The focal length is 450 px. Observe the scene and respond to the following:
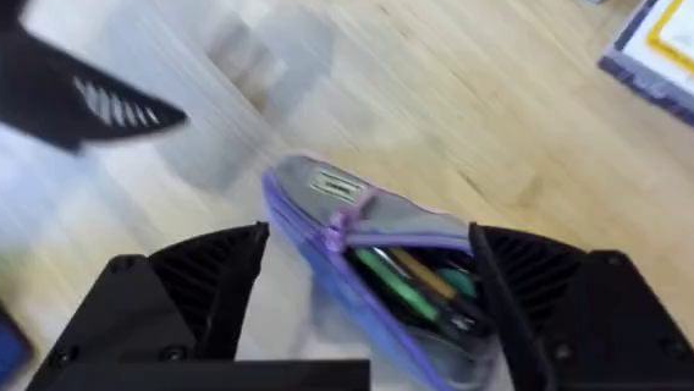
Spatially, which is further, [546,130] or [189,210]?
[189,210]

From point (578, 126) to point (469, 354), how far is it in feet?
0.692

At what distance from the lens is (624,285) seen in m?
0.125

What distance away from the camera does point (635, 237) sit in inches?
13.93

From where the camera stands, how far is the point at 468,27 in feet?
1.291

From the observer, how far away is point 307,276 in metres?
0.385

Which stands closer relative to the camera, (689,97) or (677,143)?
(689,97)

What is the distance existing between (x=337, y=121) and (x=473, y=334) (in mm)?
209

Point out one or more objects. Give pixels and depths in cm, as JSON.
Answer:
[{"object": "bag", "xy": [334, 225], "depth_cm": 29.3}]

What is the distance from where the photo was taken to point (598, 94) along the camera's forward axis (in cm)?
37.3

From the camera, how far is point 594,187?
1.191ft

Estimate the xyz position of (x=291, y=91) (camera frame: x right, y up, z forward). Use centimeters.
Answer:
(-5.0, 9.5, 40.6)

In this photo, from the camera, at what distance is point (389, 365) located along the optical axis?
367 mm

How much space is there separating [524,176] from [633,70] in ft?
0.385

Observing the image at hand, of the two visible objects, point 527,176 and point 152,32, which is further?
point 152,32

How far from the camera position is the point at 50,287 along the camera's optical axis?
1.363ft

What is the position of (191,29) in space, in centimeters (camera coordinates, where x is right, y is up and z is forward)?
(-14.6, 15.6, 42.5)

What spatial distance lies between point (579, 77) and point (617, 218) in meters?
0.124
